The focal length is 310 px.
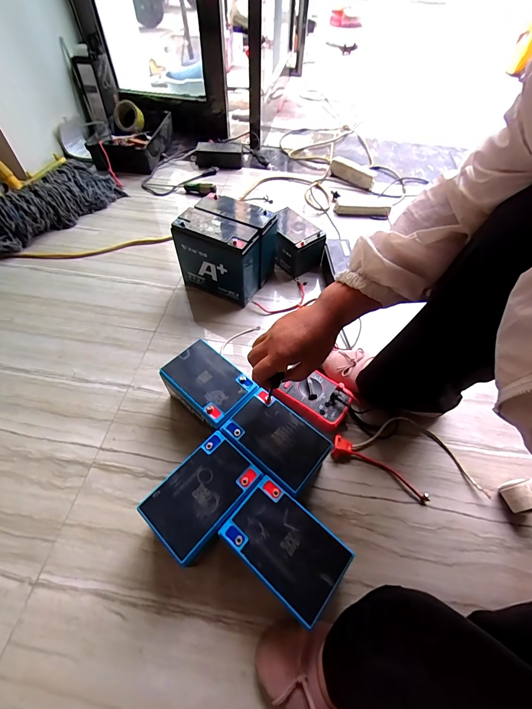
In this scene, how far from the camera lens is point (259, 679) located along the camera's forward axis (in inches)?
15.01

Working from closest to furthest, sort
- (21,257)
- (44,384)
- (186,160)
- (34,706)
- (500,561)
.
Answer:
(34,706) < (500,561) < (44,384) < (21,257) < (186,160)

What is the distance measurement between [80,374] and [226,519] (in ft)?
1.430

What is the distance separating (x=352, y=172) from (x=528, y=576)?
113.1cm

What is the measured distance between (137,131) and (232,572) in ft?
4.605

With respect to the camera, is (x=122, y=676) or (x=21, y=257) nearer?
(x=122, y=676)

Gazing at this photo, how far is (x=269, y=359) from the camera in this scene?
1.300 ft

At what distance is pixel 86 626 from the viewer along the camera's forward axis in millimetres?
416

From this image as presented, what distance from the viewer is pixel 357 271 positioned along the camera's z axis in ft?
1.234

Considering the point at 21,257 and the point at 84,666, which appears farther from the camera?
the point at 21,257

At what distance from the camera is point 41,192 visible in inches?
33.57

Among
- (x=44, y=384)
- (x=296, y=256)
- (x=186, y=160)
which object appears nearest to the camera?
(x=44, y=384)

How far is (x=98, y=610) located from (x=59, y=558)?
9.7 centimetres

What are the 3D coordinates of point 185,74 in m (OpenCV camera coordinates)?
(-0.429, -1.497, 1.639)

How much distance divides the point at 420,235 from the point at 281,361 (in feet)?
0.692

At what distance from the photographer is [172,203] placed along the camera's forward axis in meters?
0.962

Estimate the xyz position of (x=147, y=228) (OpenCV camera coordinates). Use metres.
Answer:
(-0.344, -0.365, 0.887)

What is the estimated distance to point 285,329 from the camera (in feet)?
1.317

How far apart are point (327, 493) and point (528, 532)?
322 mm

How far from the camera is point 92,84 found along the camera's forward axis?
1.081 meters

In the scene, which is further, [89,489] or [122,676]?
[89,489]

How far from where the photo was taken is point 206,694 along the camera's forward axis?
1.262ft

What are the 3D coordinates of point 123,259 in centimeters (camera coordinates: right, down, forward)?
(-38.6, -25.7, 82.7)
